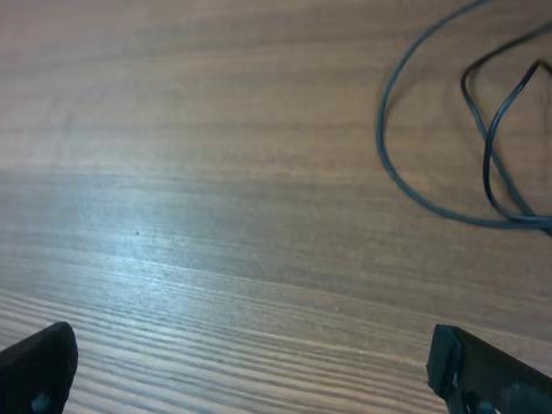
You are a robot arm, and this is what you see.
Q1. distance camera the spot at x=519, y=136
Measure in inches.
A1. 10.8

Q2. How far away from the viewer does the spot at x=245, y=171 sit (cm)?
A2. 31.6

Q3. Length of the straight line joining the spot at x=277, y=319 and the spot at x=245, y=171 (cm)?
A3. 12.5

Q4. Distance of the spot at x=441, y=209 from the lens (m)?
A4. 0.264

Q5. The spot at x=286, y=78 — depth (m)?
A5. 0.350

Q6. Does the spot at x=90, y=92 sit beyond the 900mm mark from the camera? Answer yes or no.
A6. No.

